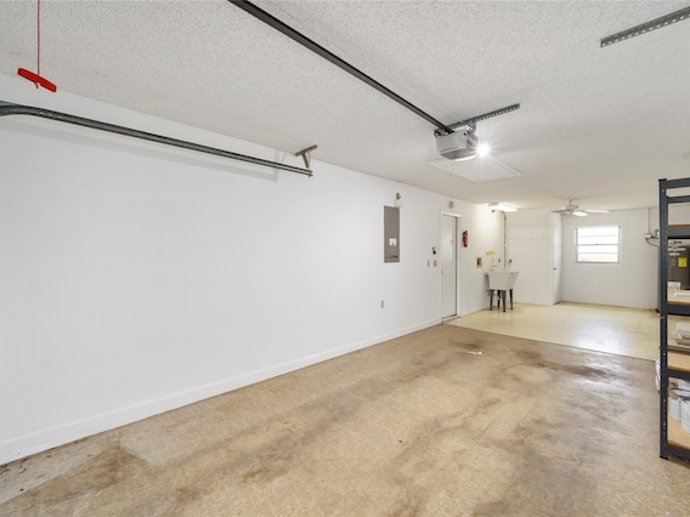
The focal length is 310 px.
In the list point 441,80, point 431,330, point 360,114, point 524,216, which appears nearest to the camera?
point 441,80

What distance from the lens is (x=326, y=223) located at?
12.7 ft

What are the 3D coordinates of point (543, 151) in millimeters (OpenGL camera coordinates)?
(2151, 1166, -3303)

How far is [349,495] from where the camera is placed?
1.70 meters

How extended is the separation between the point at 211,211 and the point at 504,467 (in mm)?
3013

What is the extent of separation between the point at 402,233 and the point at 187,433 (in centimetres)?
380

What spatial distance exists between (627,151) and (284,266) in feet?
12.9

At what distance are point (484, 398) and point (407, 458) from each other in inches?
46.7

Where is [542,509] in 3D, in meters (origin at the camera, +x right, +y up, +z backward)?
(1.03, -1.30, -1.59)

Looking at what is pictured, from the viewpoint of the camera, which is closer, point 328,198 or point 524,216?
point 328,198

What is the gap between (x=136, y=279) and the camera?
2.51 meters

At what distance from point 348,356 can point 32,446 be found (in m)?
2.88

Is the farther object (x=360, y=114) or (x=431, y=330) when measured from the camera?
(x=431, y=330)

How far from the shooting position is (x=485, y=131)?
2.78 m

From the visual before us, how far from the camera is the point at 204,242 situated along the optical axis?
2.87m

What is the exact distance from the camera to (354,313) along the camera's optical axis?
4.24m

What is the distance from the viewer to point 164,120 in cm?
265

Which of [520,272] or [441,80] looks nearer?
[441,80]

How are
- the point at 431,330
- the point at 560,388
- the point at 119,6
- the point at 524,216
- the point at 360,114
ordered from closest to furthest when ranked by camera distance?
the point at 119,6, the point at 360,114, the point at 560,388, the point at 431,330, the point at 524,216

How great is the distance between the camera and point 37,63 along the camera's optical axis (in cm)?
190

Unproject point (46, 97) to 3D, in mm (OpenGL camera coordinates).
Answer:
(-2071, 1119, -2161)

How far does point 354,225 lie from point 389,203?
2.83 feet

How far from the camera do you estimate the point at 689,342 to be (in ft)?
6.92
